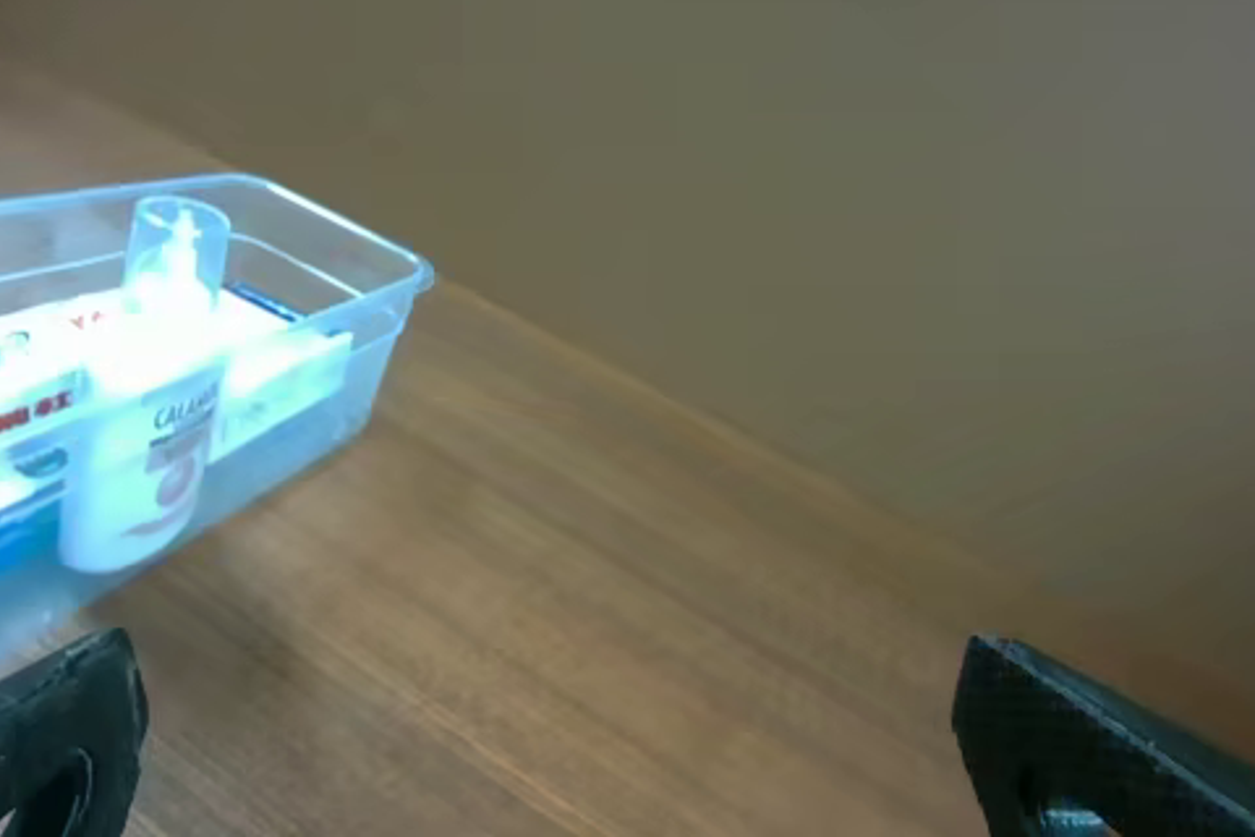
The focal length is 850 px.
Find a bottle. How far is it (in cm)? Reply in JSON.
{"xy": [152, 354], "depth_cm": 29.4}
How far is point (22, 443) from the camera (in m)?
0.231
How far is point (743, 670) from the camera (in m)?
0.402
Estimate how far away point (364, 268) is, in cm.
44.3
